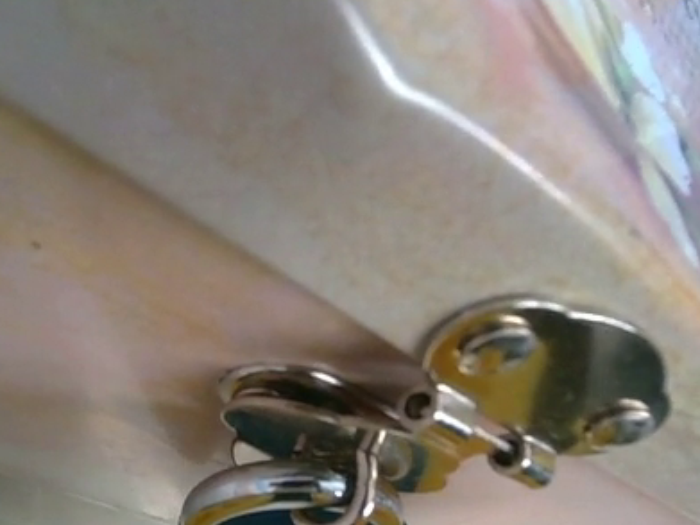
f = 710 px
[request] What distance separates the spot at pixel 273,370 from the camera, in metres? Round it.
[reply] 0.07 m
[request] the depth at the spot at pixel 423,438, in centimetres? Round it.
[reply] 7 cm
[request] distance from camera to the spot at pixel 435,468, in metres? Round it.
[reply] 0.07 m
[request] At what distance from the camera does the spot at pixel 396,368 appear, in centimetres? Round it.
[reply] 7 cm
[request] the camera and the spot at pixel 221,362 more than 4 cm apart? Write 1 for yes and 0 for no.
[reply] 1
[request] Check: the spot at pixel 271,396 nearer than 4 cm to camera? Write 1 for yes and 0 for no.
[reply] 0
